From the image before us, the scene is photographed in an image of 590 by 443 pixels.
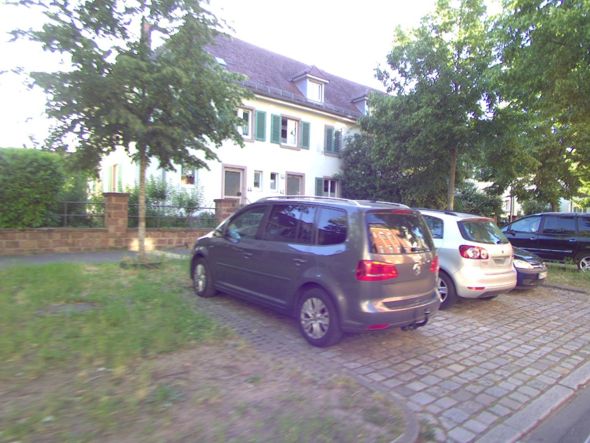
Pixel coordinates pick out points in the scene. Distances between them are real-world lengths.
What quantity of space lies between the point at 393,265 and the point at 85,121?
224 inches

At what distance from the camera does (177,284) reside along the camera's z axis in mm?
6738

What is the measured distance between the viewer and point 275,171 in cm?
1908

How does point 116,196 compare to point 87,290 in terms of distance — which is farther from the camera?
point 116,196

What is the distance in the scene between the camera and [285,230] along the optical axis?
17.0 ft

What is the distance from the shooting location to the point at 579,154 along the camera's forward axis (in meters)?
19.5

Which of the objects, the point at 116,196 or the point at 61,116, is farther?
the point at 116,196

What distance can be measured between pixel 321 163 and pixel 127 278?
595 inches

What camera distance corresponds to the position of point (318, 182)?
67.6ft

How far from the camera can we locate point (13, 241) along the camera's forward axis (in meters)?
9.50

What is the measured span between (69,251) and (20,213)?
4.48ft

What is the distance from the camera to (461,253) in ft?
19.6

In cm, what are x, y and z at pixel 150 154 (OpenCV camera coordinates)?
(-285, -127, 778)

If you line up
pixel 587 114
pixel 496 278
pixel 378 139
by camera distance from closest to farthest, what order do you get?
1. pixel 496 278
2. pixel 587 114
3. pixel 378 139

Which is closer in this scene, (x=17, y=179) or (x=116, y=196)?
(x=17, y=179)

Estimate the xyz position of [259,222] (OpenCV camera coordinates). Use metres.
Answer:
(-0.49, 0.01, 5.42)

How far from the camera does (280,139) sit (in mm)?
19001

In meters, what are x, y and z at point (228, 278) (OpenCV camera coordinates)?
(-1.02, 0.85, 6.03)

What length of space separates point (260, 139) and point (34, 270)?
41.7 feet

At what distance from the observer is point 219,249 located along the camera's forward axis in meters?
5.96

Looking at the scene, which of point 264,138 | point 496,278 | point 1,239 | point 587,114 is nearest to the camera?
point 496,278

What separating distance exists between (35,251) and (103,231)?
1.58 metres

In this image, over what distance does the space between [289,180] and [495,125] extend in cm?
984
